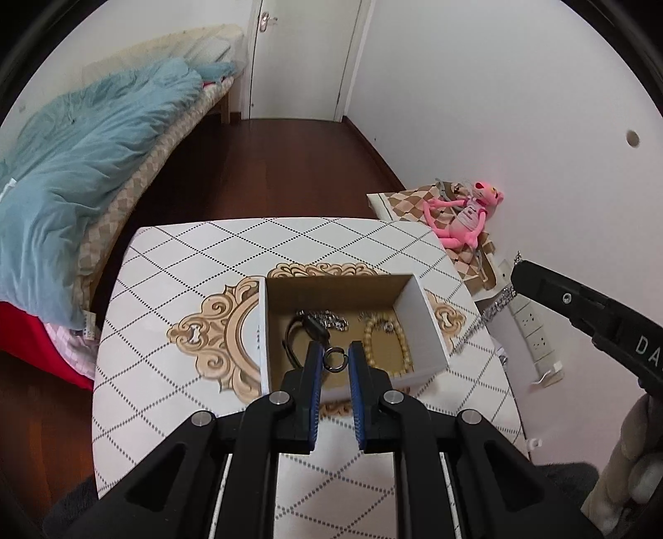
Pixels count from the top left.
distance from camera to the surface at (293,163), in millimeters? I'd say 1418 millimeters.
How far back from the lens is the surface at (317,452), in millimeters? Close to 219 millimeters.
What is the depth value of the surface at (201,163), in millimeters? Roughly 1285 millimeters from the viewpoint.
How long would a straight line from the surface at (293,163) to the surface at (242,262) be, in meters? Straight line: 1.280 meters.
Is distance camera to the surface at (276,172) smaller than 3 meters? Yep.
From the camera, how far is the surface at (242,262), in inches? It's roughly 13.7 inches from the lens.
